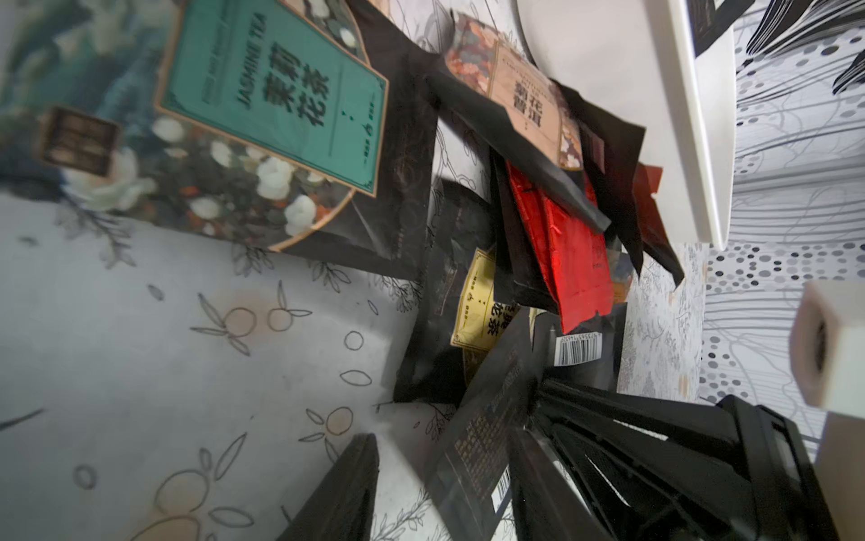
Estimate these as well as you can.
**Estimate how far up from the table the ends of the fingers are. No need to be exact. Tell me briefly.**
I'd estimate 2 centimetres.

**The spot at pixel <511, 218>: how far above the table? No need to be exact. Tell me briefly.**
Its height is 2 centimetres.

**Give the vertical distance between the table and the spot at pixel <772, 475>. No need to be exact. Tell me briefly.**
Its height is 9 centimetres.

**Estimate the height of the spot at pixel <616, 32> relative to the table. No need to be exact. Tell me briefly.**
Its height is 4 centimetres.

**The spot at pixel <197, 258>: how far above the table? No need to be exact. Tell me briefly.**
It's 0 centimetres up.

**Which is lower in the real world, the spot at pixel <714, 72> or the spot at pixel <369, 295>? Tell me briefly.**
The spot at pixel <369, 295> is lower.

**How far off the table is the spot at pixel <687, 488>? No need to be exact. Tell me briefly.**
Its height is 7 centimetres.

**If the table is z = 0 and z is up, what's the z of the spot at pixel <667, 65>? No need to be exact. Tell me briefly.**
It's 6 centimetres up.

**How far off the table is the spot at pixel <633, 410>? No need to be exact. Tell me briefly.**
Its height is 5 centimetres.

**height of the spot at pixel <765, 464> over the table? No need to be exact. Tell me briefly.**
It's 9 centimetres up.

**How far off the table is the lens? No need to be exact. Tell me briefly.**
It's 9 centimetres up.

